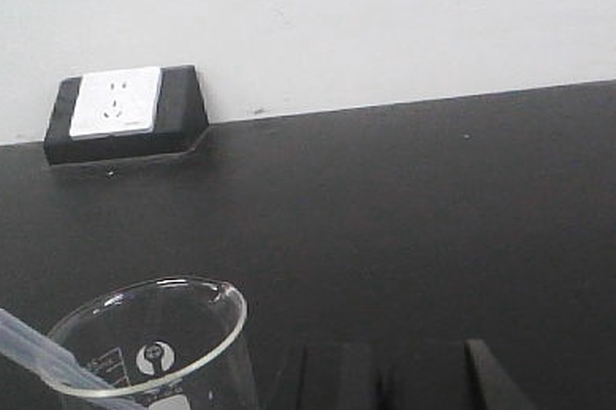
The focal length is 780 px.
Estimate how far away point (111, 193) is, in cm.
69.8
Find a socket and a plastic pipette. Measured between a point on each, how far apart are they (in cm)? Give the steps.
Socket: at (121, 106), depth ≈ 79.3 cm
Plastic pipette: at (37, 356), depth ≈ 26.3 cm
Difference across the image ≈ 20.5 cm
Depth difference = 79.3 - 26.3 = 53.0 cm
Total distance = sqrt(difference across the image^2 + depth difference^2) = sqrt(20.5^2 + 53.0^2) = 56.8 cm
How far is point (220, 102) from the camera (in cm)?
84.3
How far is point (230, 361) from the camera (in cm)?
28.1
